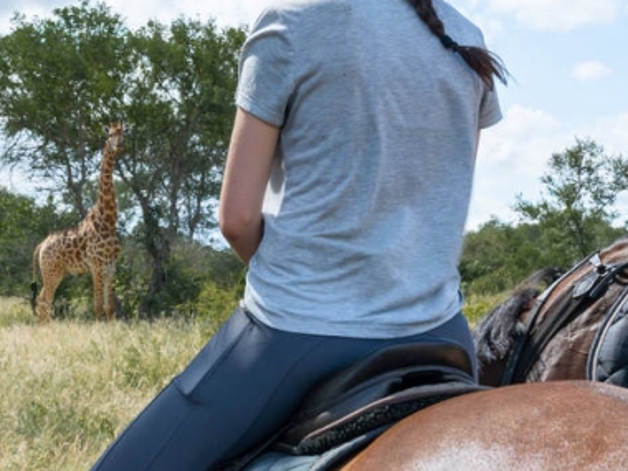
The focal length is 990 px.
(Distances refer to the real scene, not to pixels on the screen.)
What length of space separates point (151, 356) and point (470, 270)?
666 inches

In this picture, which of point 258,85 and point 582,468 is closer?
point 582,468

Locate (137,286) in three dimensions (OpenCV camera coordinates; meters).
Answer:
(-3.35, 0.97, 18.52)

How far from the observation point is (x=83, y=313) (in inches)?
722

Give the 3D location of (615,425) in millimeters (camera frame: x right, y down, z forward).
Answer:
(455, 290, 1553)

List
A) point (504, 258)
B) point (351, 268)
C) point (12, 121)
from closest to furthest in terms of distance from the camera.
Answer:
point (351, 268) → point (12, 121) → point (504, 258)

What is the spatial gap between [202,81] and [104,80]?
191 centimetres

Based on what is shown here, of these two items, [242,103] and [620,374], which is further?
[620,374]

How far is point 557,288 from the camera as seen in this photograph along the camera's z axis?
426cm

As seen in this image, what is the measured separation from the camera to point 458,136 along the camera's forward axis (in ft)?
7.12

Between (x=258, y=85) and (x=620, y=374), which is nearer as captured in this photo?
(x=258, y=85)

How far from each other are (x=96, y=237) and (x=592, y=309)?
41.8 feet

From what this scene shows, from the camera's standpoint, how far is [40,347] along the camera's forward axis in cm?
1007

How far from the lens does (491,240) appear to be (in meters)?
30.3

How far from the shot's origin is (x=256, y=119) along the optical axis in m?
2.06

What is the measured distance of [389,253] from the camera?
2.03 metres

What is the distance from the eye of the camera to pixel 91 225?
16.0 metres

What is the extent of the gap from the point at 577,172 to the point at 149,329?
12.7 m

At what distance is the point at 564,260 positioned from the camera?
20.9 metres

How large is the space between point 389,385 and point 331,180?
428 millimetres

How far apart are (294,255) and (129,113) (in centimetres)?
1651

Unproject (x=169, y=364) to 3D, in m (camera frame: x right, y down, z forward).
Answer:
(-1.29, 1.15, 8.71)

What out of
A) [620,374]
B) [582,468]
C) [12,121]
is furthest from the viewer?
[12,121]
